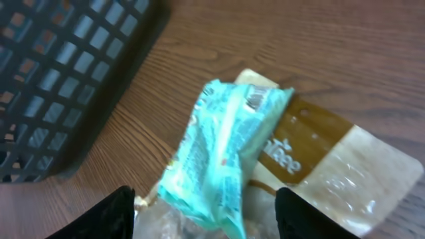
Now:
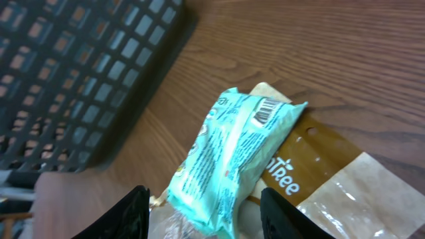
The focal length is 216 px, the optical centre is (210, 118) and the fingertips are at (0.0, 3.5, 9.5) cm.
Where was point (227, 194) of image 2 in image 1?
[229, 182]
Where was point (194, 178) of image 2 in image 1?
[190, 170]
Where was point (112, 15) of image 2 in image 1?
out of view
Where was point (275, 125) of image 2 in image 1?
[269, 109]
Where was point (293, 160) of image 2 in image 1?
[290, 140]
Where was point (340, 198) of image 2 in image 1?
[341, 168]
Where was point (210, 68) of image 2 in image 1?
[189, 60]
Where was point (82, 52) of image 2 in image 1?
[41, 39]
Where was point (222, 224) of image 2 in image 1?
[225, 215]
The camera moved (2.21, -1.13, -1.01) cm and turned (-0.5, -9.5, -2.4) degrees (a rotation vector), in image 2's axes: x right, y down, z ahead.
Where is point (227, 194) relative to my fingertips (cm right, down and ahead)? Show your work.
Match in image 1: (229, 182)
Lens distortion: small
With the camera's turn undone = (229, 182) rotated by (0.5, 9.5, 2.4) degrees = (263, 183)
Disparity in x = 263 - 227 = 36 px
Pixels from centre = 263 - 210 = 53 px
Depth = (focal length × move right - pixels from centre × move ahead) / disparity = (216 × 2.21 - 53 × (-1.01)) / 36 = (477.36 - (-53.53)) / 36 = 530.89 / 36 = 14.7 cm
Right of the camera = (x - centre x) × depth / focal length = (227 - 210) × 14.7 / 216 = 1.2 cm
Down from the camera = (y - centre y) × depth / focal length = (194 - 118) × 14.7 / 216 = 5.2 cm
From the fingertips = (right, down, depth) - fingertips = (1.2, 5.2, 14.7) - (0.0, 3.5, 9.5) = (1.2, 1.7, 5.2) cm
Between the fingers? no
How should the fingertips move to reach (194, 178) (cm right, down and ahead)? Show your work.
Match in image 1: (190, 170)
Lens distortion: small
With the camera's turn undone = (190, 170) rotated by (0.5, 9.5, 2.4) degrees = (224, 168)
Disparity in x = 224 - 194 = 30 px
Pixels from centre = 224 - 210 = 14 px
Depth = (focal length × move right - pixels from centre × move ahead) / disparity = (216 × 2.21 - 14 × (-1.01)) / 30 = (477.36 - (-14.14)) / 30 = 491.5 / 30 = 16.4 cm
Right of the camera = (x - centre x) × depth / focal length = (194 - 210) × 16.4 / 216 = -1.2 cm
Down from the camera = (y - centre y) × depth / focal length = (178 - 118) × 16.4 / 216 = 4.6 cm
From the fingertips = (right, down, depth) - fingertips = (-1.2, 4.6, 16.4) - (0.0, 3.5, 9.5) = (-1.2, 1.1, 6.9) cm
Between the fingers? no
